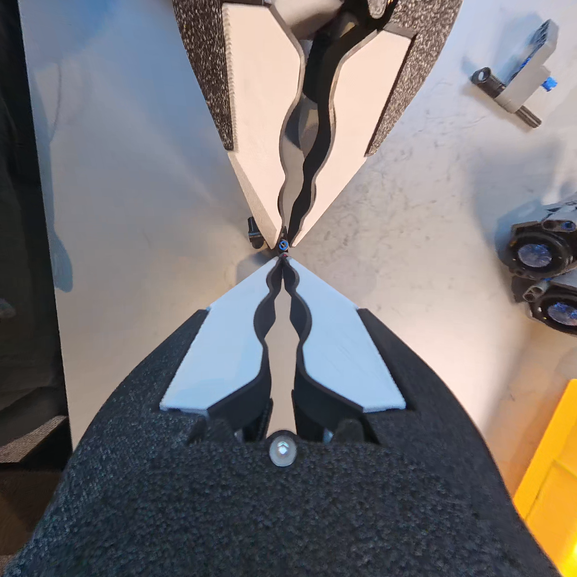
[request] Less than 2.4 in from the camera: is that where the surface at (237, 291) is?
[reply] No
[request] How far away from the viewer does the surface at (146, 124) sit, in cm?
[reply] 15.6 cm
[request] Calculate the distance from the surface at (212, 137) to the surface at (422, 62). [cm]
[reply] 11.8 cm
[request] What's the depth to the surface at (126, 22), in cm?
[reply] 14.6 cm
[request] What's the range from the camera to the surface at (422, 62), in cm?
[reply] 9.5 cm
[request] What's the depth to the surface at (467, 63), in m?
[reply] 0.161 m
